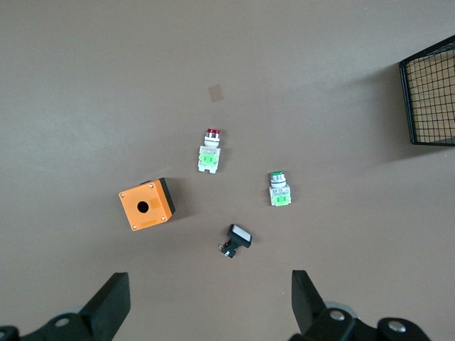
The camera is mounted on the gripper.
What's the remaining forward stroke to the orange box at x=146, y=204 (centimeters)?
34.4 centimeters
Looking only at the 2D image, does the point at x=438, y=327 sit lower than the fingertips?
Yes
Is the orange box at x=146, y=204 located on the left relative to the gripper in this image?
Yes
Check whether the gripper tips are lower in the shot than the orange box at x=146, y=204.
Yes
